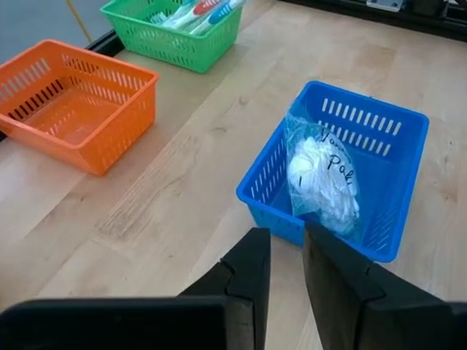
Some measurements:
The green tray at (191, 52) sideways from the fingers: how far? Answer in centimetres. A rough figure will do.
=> Left: 9 centimetres
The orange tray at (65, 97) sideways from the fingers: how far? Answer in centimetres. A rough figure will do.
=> Left: 23 centimetres
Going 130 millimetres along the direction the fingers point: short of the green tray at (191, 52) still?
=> Yes
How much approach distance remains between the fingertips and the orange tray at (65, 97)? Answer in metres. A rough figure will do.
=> 0.27 metres
